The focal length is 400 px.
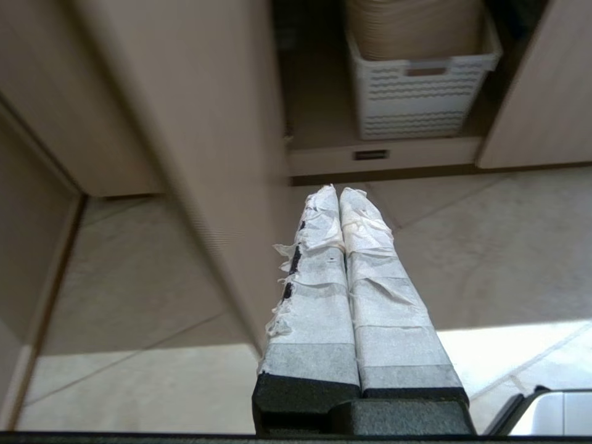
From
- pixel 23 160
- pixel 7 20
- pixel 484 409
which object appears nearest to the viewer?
pixel 7 20

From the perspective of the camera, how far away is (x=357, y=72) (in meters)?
0.740

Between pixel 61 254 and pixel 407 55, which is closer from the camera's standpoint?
pixel 407 55

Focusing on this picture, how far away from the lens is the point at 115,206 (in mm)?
933

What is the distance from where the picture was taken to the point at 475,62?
71.1cm

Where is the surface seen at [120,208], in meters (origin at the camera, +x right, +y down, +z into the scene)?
(-0.401, -0.030, 0.928)

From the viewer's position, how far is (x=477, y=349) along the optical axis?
2.289 ft

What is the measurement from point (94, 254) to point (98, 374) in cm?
26.0

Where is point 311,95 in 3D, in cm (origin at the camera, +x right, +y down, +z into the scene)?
(3.9, -30.5, 96.9)

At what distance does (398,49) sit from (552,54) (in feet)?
0.799

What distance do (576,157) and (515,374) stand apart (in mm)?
486

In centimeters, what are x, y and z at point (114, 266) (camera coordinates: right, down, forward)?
(-38.0, 9.2, 84.6)

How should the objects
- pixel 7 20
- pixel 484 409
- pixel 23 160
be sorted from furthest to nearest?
pixel 23 160
pixel 484 409
pixel 7 20

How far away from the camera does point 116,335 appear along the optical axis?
761 mm

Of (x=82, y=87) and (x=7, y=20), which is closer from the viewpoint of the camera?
(x=7, y=20)

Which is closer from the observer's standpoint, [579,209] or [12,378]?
[12,378]

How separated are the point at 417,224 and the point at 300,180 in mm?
274

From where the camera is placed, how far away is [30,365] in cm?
72.6

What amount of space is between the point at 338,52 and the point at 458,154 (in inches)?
16.85

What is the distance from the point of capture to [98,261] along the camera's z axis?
33.66 inches

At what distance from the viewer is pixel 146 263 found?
0.842 m

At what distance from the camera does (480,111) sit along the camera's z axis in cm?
85.9

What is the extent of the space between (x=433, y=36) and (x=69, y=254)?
0.844 m
